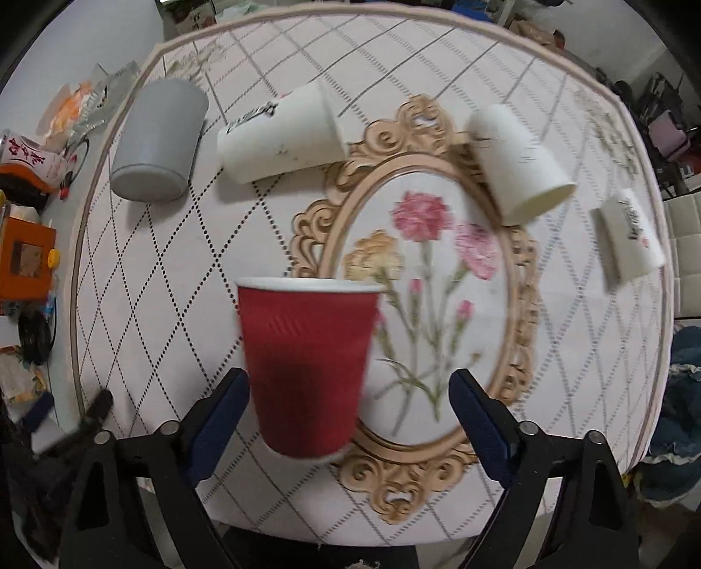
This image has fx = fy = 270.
If this photo were flipped horizontally, which side of the grey cup near [159, 140] would the white paper cup near [281, 134] appear on, right or left? -> left
Once the picture is given a quarter turn to the right, is the grey cup near [159, 140] positioned higher or lower than the white paper cup near [281, 134]? -> higher
